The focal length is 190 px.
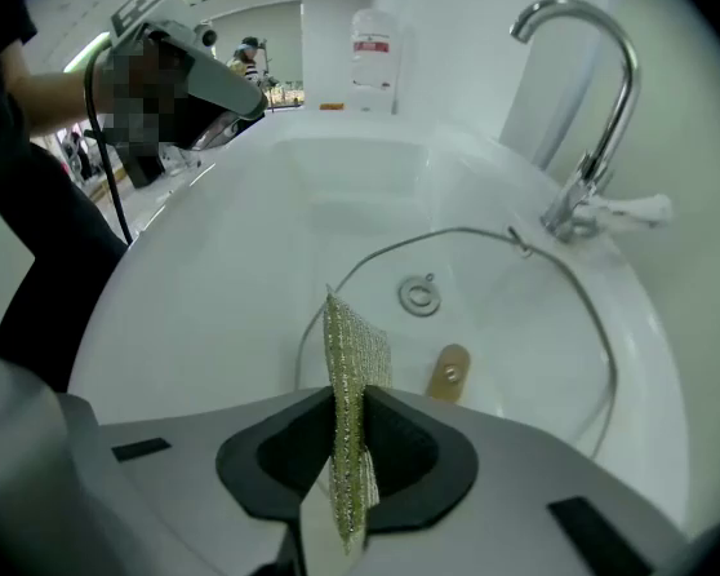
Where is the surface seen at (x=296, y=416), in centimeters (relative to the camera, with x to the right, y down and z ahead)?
(-2.6, 5.4, 7.0)

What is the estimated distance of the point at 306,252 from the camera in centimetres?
30.9

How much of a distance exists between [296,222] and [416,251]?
0.223 metres

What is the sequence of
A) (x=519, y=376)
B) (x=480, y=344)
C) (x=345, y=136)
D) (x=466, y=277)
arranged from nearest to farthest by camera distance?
(x=519, y=376) → (x=480, y=344) → (x=466, y=277) → (x=345, y=136)

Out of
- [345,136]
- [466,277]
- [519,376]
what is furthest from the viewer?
[345,136]

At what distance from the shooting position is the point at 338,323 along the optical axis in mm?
114

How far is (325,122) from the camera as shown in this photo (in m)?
0.385

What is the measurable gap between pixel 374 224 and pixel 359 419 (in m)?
0.332

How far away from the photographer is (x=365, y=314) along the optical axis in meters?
0.265

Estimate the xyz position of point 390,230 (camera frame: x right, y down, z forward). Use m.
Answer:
(0.057, -0.108, 0.358)

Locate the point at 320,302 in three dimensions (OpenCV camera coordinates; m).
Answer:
(-0.054, 0.020, 0.264)

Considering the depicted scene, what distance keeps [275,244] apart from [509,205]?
0.342m

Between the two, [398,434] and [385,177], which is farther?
[385,177]

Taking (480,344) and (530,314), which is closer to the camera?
(530,314)

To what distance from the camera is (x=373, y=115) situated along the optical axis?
45.5 cm

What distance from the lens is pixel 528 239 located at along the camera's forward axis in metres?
0.191

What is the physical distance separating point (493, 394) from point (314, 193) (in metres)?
0.462

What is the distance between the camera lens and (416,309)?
0.914 ft

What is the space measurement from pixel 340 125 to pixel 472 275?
0.425 metres

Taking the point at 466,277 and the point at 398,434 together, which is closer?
the point at 398,434

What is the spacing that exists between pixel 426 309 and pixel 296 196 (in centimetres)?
32.1

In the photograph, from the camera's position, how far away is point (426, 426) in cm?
6.2

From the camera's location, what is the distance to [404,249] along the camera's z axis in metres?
0.337
